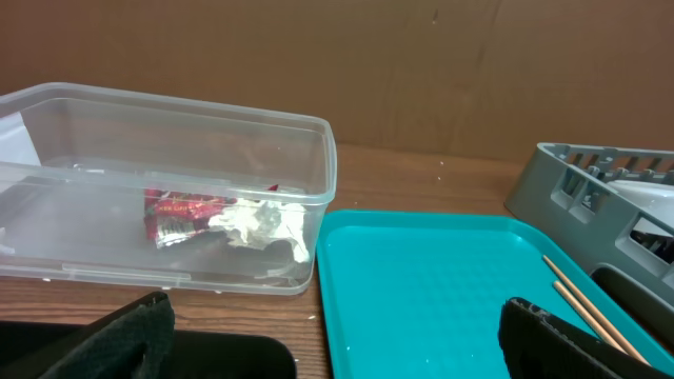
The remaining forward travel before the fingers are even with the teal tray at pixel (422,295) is 7.2 inches.
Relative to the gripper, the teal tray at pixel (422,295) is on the right.
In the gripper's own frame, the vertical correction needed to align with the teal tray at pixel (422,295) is 6.5 inches down.
